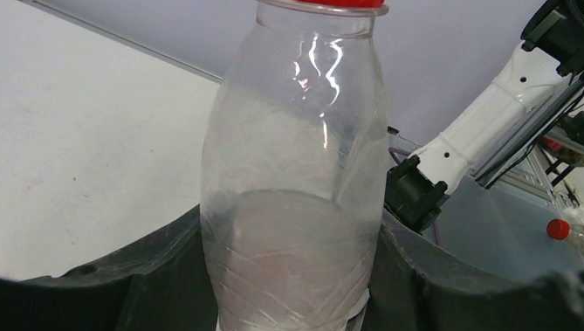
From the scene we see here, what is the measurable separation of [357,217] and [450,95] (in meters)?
0.722

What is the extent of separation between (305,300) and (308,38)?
0.062 meters

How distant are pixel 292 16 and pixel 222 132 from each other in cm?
3.2

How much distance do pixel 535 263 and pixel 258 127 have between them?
0.775m

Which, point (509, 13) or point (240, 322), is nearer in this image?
point (240, 322)

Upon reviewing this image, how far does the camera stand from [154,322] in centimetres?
7.7

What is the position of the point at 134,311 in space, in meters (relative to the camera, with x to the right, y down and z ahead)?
(-0.027, 0.026, 0.067)

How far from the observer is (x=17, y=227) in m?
0.411

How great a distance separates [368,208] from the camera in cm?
9.5

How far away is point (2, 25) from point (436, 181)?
70.3cm

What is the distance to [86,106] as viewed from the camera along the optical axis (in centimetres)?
55.9

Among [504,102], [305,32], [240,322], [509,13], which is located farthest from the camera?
[509,13]

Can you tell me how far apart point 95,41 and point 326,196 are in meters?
0.720

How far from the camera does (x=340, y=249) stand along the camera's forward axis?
92mm

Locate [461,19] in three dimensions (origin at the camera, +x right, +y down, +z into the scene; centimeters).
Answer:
(29.5, -25.4, 63.8)

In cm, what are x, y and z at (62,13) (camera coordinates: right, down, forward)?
(-42.9, -28.4, 71.0)

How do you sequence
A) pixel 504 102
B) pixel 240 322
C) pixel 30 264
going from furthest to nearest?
1. pixel 504 102
2. pixel 30 264
3. pixel 240 322

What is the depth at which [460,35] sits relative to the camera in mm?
655

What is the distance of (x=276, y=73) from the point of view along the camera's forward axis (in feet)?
0.263

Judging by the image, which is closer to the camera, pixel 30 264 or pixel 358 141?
pixel 358 141

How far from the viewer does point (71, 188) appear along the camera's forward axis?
18.23 inches

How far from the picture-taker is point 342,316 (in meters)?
0.102

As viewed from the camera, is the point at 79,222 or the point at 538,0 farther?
the point at 538,0
